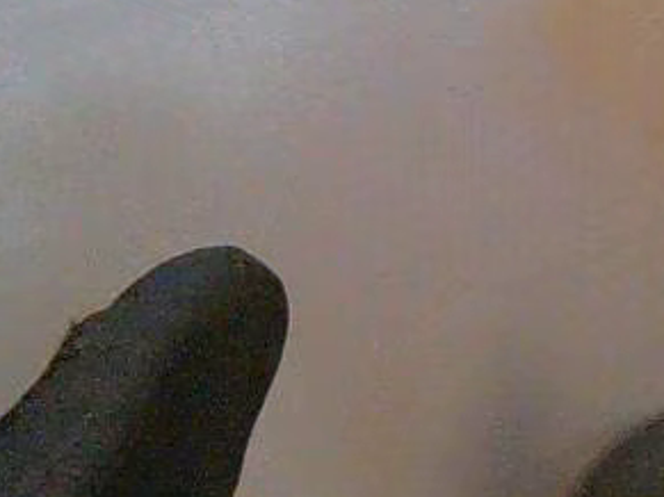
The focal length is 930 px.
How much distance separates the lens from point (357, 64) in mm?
385

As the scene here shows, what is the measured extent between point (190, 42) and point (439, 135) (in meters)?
0.12

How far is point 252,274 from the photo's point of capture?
10.0 cm

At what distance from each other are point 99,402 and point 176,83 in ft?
1.02

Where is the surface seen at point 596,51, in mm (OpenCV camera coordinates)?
(118, -89, 404)

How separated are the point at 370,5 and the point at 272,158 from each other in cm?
8.2

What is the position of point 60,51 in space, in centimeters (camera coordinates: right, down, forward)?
(-9.5, -7.1, 35.2)

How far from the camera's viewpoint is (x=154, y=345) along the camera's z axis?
0.266 feet

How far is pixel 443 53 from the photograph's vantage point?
0.39m

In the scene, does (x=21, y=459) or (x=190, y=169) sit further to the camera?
(x=190, y=169)

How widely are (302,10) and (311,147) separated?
6.8 cm

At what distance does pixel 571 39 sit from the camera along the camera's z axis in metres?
0.40

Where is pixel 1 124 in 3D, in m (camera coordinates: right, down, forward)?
(-0.120, -0.046, 0.368)

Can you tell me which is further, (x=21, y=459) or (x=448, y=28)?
(x=448, y=28)

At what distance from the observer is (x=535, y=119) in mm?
427

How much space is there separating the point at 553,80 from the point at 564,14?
0.04 metres

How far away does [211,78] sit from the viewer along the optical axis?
0.37 m

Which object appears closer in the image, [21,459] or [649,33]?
[21,459]

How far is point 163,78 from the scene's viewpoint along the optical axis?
0.37 m

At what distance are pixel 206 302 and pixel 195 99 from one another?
0.978 feet

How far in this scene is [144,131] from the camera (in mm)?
383
